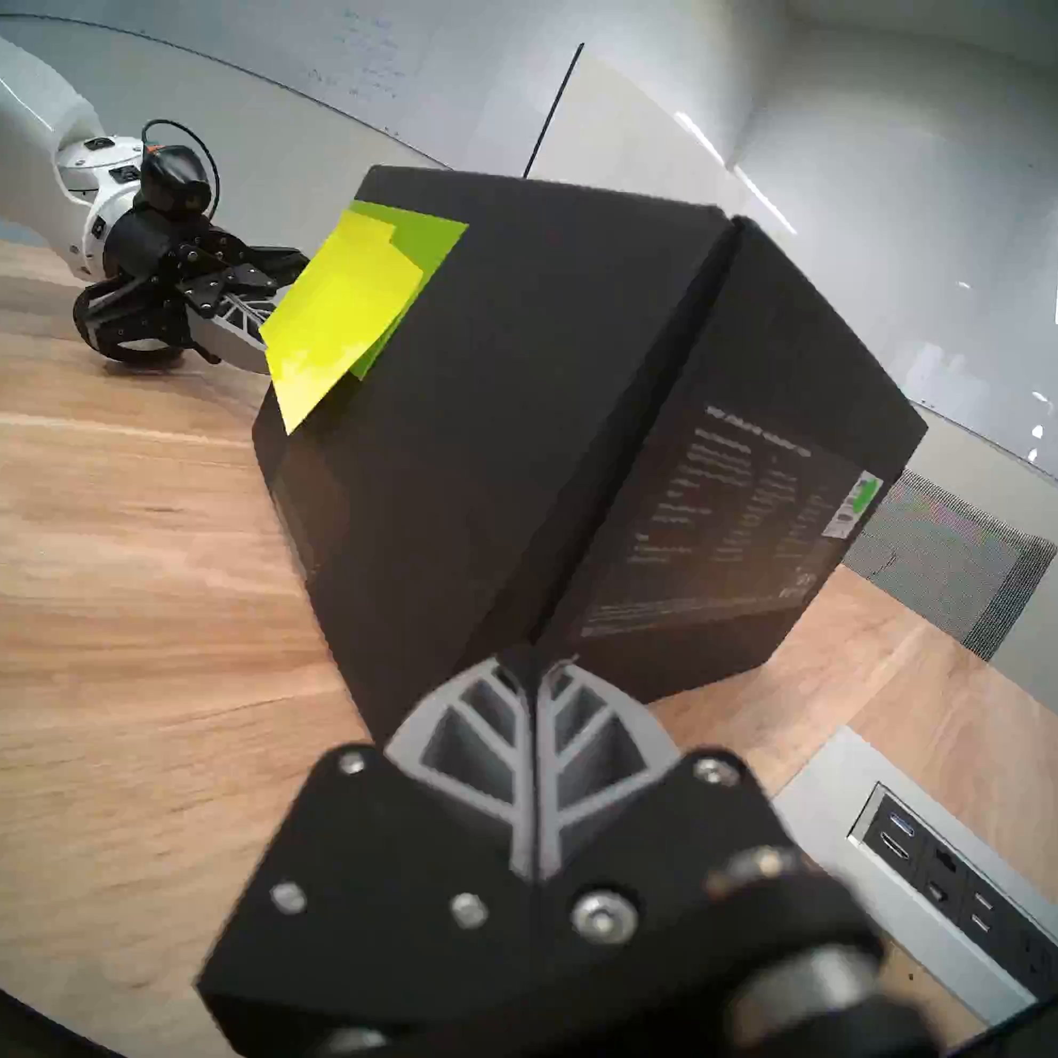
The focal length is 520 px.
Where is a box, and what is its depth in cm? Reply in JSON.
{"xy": [620, 442], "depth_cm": 10.9}
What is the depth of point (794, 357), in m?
0.128
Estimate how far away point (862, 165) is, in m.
2.124
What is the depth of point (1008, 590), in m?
0.605
